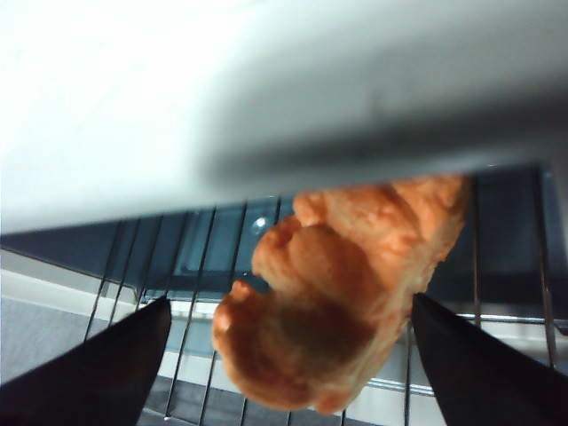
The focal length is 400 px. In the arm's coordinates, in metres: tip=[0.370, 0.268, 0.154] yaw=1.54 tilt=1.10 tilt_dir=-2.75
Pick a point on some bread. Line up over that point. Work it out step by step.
Bread: pixel (336, 303)
Spot straight below the gripper: (294, 307)
Gap right in the image ≈ 0.016 m
Gap up in the image ≈ -0.004 m
Image right, in the arm's axes = (cos(yaw), sin(yaw)) = (cos(1.54), sin(1.54)) = (0.031, 1.000)
Image up, in the arm's axes = (-sin(yaw), cos(yaw)) = (-1.000, 0.031)
Move = gap right × image right + gap up × image up = 0.016 × (0.031, 1.000) + (-0.004) × (-1.000, 0.031) = (0.004, 0.016) m
Target = tip + move = (0.370, 0.268) + (0.004, 0.016) = (0.374, 0.284) m
Length of the move = √(0.004² + 0.016²) = 0.016 m
Already lined up (within 0.02 m)? 0.016 < 0.02, so yes
